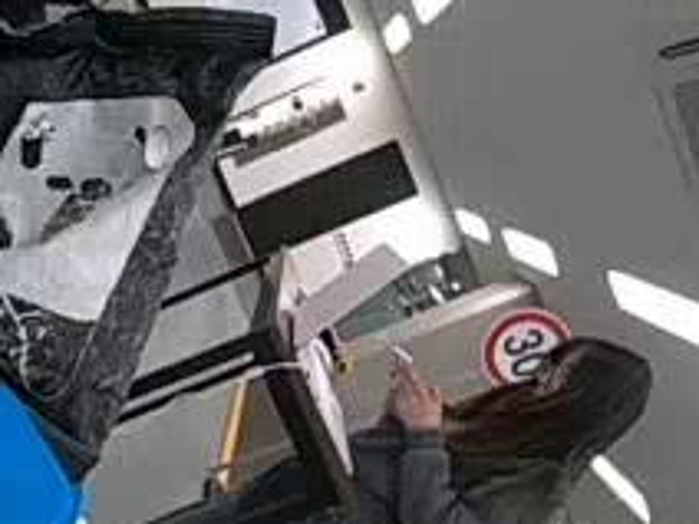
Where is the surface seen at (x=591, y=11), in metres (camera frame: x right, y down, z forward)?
(1.144, -1.215, 3.745)

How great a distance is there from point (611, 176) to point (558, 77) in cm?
63.3

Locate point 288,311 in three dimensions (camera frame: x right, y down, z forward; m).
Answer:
(-0.127, 0.099, 1.434)

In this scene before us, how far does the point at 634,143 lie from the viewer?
388.8 centimetres

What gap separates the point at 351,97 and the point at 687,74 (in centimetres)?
389.4

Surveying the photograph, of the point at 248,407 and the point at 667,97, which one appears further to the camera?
the point at 248,407

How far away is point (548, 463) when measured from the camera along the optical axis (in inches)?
60.25

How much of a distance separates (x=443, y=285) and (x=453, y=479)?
600.4 centimetres

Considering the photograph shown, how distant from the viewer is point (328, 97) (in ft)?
22.230

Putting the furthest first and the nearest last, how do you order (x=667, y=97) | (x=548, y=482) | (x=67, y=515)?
(x=667, y=97)
(x=548, y=482)
(x=67, y=515)

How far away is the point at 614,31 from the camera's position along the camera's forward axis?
3635 millimetres

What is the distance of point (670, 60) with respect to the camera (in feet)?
10.905

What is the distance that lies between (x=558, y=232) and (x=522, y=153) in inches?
23.77

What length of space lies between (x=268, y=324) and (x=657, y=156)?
301.5 centimetres

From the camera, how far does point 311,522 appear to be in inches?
53.48

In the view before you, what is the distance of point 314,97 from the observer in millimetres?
6757

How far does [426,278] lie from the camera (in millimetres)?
7450

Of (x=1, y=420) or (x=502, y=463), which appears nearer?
(x=1, y=420)

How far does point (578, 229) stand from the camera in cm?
494.5

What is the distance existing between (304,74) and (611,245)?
332.1 centimetres

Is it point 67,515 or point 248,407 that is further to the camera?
point 248,407

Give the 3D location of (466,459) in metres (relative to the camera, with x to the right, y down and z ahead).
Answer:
(0.237, 0.417, 1.555)

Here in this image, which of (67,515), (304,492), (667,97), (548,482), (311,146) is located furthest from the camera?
(311,146)
